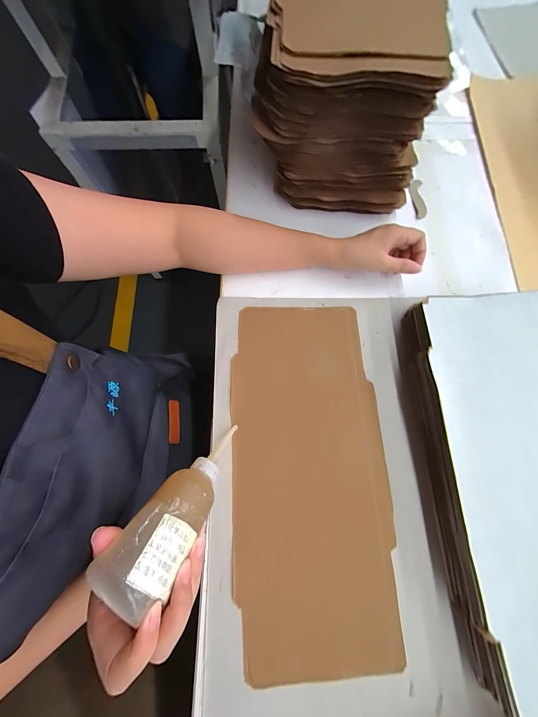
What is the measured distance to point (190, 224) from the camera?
0.293 m

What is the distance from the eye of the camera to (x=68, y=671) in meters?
0.382

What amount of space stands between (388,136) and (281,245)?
176 mm

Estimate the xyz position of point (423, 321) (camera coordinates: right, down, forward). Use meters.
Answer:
(0.207, -0.050, 0.307)

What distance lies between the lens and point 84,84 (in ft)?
2.186

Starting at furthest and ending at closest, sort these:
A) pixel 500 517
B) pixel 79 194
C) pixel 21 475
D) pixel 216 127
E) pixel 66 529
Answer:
pixel 216 127, pixel 500 517, pixel 79 194, pixel 66 529, pixel 21 475

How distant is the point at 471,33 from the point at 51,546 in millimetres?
1268

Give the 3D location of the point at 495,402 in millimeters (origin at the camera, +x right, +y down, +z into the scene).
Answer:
(270, 53, 274)

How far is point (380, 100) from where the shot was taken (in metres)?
0.251

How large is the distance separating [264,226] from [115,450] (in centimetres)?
33.0

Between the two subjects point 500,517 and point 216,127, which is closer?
point 500,517

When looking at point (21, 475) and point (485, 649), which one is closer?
point (21, 475)

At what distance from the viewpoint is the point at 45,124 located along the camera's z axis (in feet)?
1.767

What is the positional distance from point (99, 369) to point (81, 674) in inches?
21.58

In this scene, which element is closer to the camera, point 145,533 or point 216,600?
point 145,533

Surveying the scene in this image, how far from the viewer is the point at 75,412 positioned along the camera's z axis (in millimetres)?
209

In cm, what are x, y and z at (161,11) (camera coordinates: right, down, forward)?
(-24.6, -79.8, 52.8)

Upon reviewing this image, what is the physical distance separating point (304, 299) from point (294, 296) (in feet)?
0.051

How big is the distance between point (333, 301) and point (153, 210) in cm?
26.6

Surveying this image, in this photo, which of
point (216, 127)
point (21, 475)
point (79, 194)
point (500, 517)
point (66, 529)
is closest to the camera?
point (21, 475)

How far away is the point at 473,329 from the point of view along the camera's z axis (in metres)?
0.295

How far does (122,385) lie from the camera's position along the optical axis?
0.270m

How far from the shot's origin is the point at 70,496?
207mm
